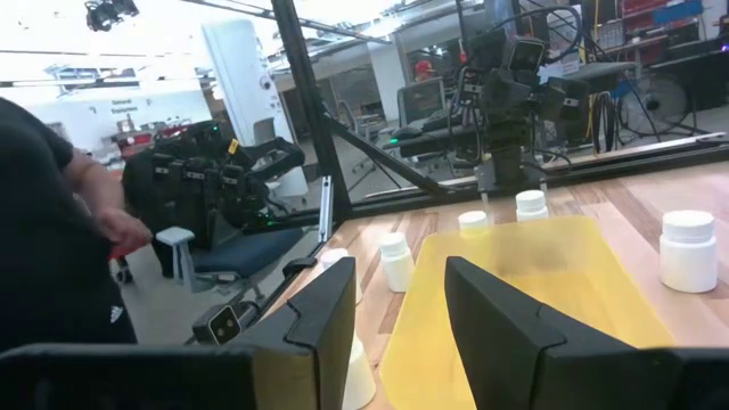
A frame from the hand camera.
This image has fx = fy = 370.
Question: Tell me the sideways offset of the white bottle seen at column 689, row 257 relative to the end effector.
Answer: Right by 28cm.

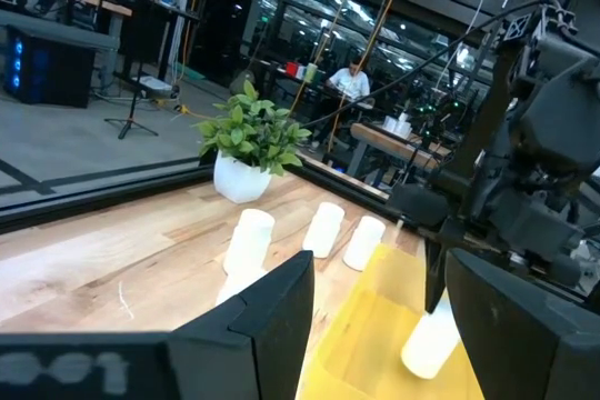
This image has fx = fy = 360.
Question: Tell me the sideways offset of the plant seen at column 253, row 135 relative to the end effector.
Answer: Left by 15cm.

